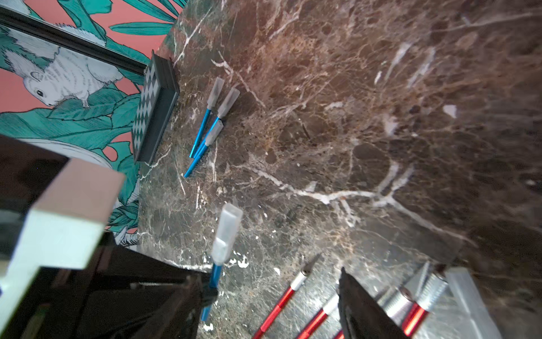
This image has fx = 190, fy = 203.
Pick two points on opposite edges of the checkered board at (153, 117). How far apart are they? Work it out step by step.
Actual size: about 25.2 cm
Edge pixels: (144, 161), (166, 59)
Size in the image = sqrt((166 - 144)^2 + (161 - 59)^2) = 104 px
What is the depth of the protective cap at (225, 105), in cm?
26.5
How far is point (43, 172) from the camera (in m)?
0.065
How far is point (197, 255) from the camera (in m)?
0.322
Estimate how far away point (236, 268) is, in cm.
24.6
